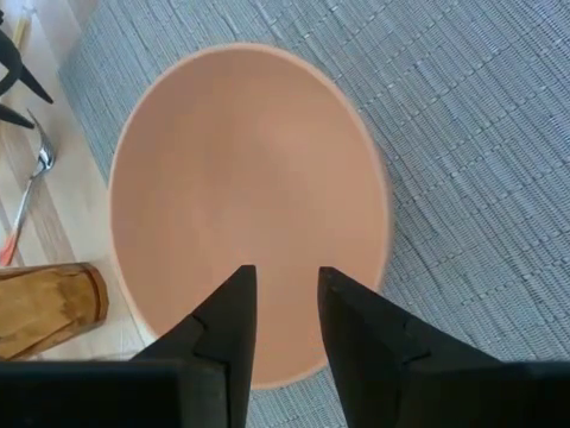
The camera sees the surface at (555, 112) at a depth of 17.6 cm.
The camera sees the surface at (48, 272) at a depth of 29.9 cm.
The camera sees the surface at (514, 50) at a depth of 18.2 cm.
The camera sees the surface at (466, 264) at a depth of 19.5 cm.
The camera sees the surface at (118, 189) at a depth of 20.1 cm.
The camera sees the surface at (485, 131) at a depth of 18.9 cm.
